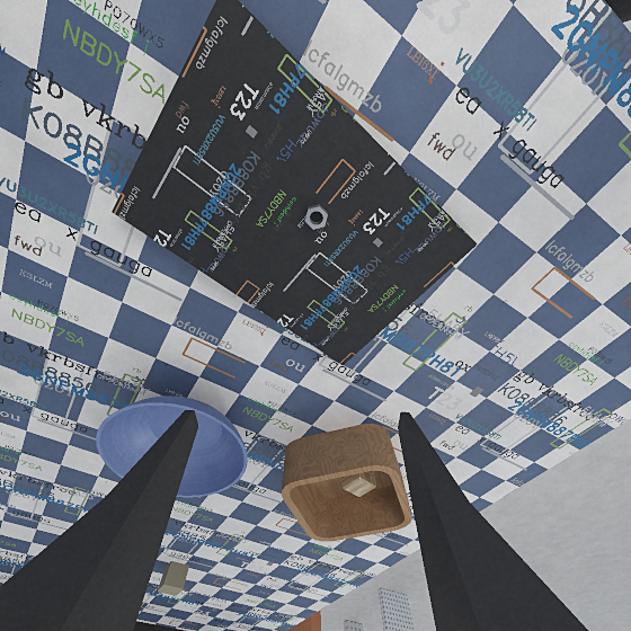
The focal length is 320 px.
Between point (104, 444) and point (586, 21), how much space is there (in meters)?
0.443

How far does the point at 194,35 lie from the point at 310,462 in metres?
0.324

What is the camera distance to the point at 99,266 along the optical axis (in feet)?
0.777

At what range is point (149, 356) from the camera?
28.0cm

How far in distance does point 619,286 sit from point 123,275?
0.377m

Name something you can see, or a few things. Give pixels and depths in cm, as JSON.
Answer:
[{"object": "cube", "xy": [174, 578], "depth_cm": 45.8}, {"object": "tray", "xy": [328, 498], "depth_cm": 38.5}, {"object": "block", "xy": [360, 482], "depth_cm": 32.8}, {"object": "bowl", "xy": [148, 424], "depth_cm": 31.7}, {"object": "nut", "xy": [319, 223], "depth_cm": 20.4}, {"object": "book", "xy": [263, 181], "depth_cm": 19.6}]

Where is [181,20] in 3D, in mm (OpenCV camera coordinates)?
(-69, -153, 168)

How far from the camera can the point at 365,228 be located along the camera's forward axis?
0.693 ft

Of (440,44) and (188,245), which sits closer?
(440,44)

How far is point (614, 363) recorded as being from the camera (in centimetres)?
28.7

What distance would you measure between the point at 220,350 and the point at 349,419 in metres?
0.144

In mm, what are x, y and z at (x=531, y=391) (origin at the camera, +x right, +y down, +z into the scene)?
(203, 72, 303)

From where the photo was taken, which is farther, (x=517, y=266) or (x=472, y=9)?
(x=517, y=266)

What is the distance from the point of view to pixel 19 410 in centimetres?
31.2

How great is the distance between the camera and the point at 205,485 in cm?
32.8

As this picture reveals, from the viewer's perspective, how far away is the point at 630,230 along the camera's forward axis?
0.226m

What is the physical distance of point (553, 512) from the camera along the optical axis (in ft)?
5.952

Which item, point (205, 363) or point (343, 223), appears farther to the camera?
point (205, 363)
